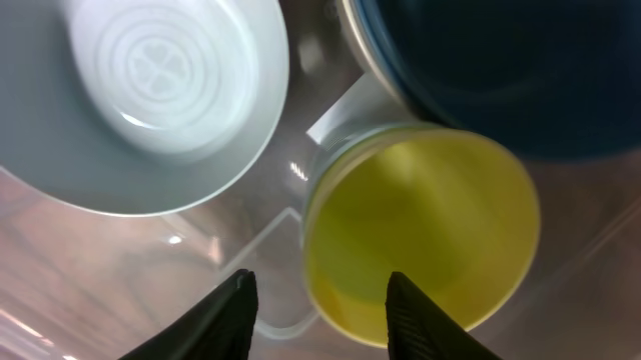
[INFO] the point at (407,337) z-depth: 7 cm.
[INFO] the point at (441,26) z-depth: 18 cm.
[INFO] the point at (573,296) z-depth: 27 cm.
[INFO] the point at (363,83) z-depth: 20 cm.
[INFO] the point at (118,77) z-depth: 16 cm.
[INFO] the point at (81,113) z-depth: 15 cm.
